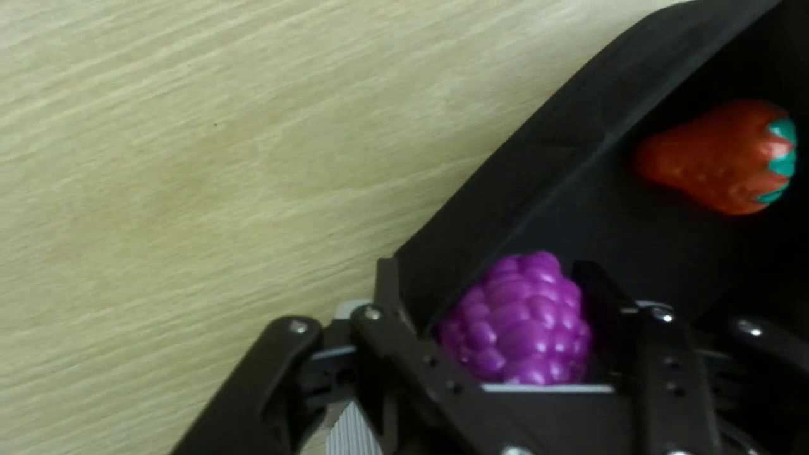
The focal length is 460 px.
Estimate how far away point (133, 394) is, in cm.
20.3
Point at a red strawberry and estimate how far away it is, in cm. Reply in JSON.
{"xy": [720, 158], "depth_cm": 18.2}
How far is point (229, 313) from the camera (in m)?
0.20
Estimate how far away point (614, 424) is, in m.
0.09
